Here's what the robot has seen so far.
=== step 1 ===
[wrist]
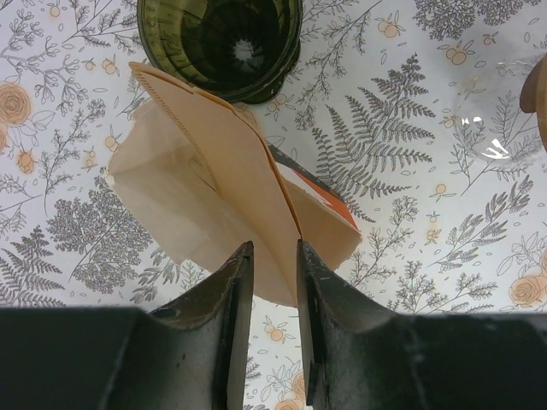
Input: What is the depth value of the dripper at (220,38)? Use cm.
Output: 27.2
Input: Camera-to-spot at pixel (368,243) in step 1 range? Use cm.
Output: 30.7
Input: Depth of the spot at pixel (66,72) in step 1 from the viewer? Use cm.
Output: 30.8
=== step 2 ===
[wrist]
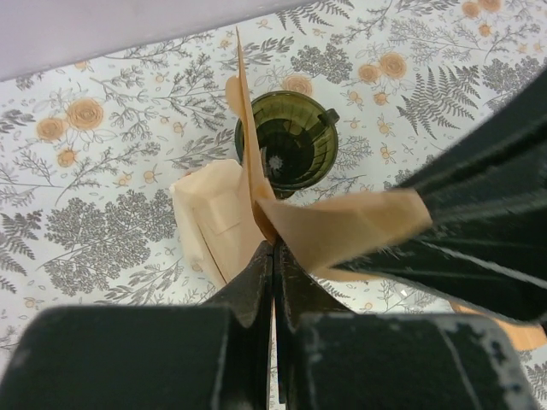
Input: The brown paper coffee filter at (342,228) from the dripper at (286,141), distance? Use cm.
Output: 29.2
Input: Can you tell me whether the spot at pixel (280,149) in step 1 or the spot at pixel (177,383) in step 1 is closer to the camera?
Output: spot at pixel (177,383) in step 1
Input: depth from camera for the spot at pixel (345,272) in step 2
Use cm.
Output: 12.9
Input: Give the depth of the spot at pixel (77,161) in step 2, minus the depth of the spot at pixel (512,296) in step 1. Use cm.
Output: 7.8
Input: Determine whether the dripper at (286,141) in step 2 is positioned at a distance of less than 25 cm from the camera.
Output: no
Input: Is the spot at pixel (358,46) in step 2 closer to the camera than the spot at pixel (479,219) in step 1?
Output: no
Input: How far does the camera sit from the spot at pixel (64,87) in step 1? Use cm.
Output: 31.0
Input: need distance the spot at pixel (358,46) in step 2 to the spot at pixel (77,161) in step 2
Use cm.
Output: 39.4
